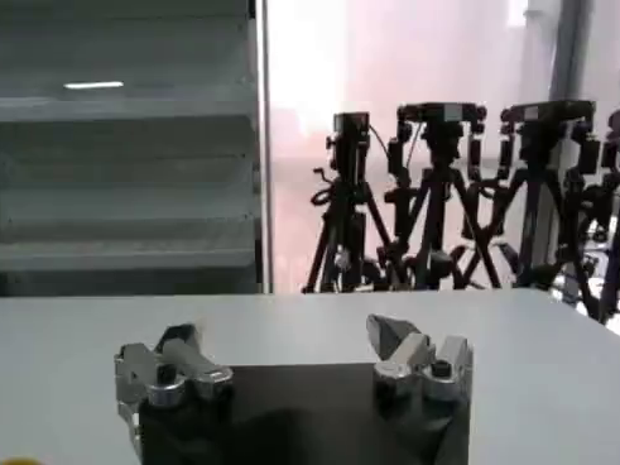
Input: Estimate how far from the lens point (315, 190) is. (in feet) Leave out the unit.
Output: 4.9
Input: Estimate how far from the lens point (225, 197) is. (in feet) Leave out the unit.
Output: 4.4
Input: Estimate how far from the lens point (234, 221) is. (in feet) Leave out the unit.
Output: 4.4
